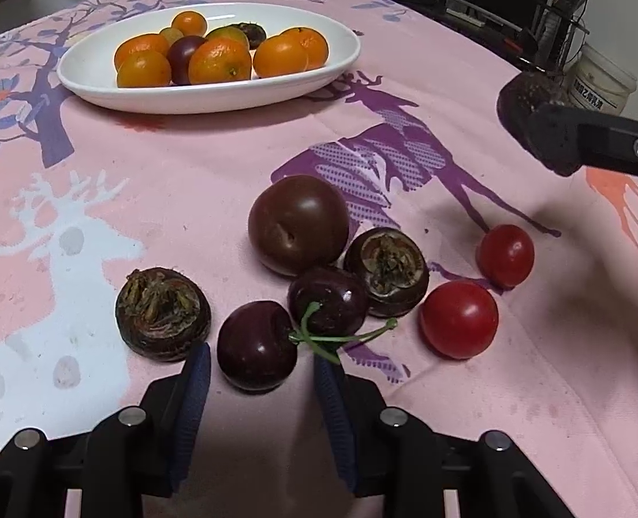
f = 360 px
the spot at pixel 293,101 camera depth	9 in.
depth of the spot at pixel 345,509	4 in.
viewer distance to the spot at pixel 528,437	5 in.
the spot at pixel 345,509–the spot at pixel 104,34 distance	16 in.
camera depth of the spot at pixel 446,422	5 in.
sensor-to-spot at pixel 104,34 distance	10 in.
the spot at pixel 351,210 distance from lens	7 in.
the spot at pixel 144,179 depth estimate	7 in.
